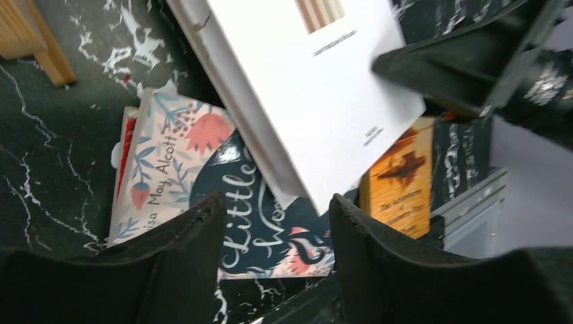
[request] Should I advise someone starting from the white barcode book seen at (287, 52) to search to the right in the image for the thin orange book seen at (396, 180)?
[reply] yes
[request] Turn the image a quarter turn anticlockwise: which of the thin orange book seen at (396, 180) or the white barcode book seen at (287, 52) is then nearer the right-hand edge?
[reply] the thin orange book
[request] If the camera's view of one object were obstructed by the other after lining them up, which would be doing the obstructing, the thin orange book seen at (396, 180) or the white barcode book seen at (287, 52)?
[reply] the white barcode book
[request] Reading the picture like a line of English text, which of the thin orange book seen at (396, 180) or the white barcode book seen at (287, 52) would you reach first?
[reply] the white barcode book
